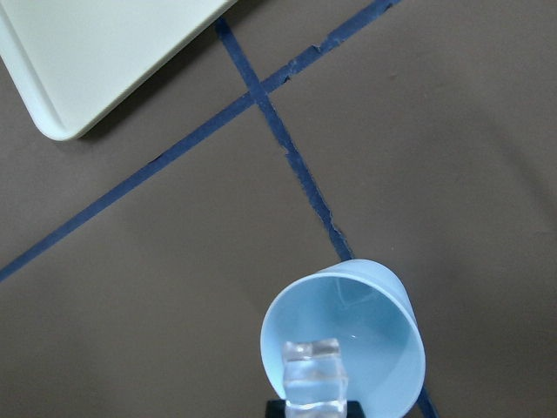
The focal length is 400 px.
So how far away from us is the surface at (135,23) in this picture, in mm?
304 millimetres

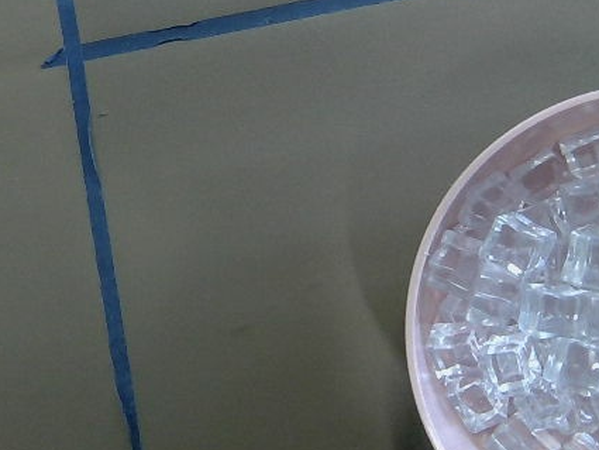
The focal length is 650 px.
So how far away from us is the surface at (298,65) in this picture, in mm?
362 millimetres

